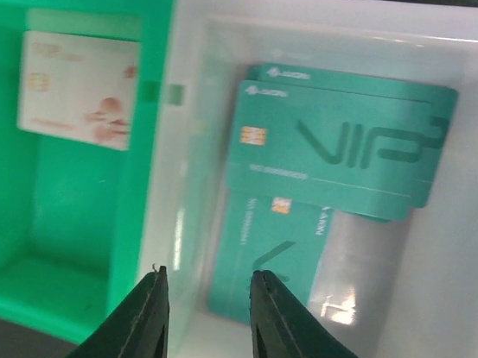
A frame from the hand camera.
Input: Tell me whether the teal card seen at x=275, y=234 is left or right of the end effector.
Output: Right, I think.
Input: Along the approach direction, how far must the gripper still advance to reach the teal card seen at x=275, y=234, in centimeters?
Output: 7.1 cm forward.
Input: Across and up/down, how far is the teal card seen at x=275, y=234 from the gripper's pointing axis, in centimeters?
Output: It's 3.5 cm right and 3.4 cm down in the gripper's frame.
